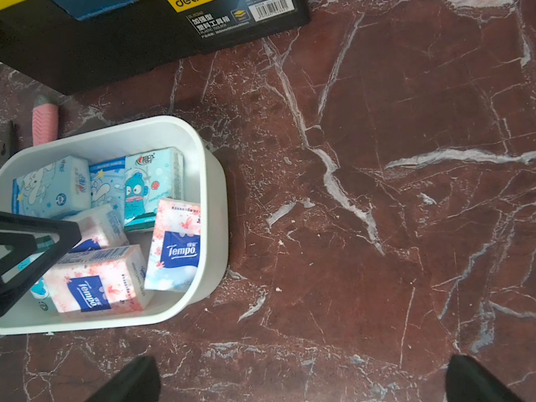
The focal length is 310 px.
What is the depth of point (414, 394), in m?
0.241
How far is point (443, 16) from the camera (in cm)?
30.0
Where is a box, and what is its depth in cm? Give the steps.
Position in the image: (52, 192)
Opposite edges: (12, 190), (88, 185)
Apparent size = √((88 − 12)² + (190 − 185)²) = 76 px
Physical size ≈ 7.7 cm
Depth = focal length × physical size / apparent size = 310 × 7.7 / 76 = 31.4 cm
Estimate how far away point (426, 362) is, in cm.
24.4
